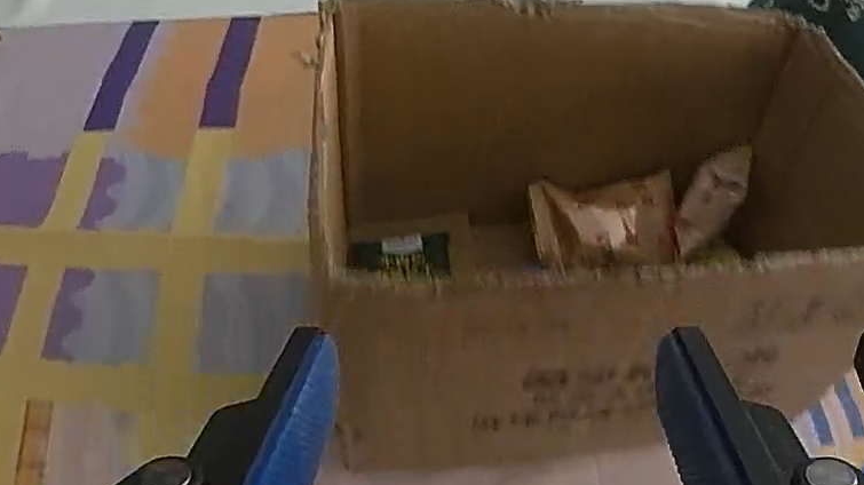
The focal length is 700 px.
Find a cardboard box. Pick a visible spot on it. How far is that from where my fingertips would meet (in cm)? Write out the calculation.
Where the fingertips would meet: at (495, 345), depth ≈ 13.1 cm
Cardboard box: at (444, 104), depth ≈ 32.8 cm
Forward = object depth − fingertip depth = 32.8 − 13.1 = 19.7 cm
Right of the fingertips ≈ -2.4 cm
Down from the fingertips ≈ -6.2 cm
Distance = √(forward² + right² + down²) = √(19.7² + (-2.4)² + (-6.2)²) = 20.8 cm
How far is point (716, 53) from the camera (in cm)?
32.7
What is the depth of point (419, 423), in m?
0.251
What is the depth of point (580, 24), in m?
0.308
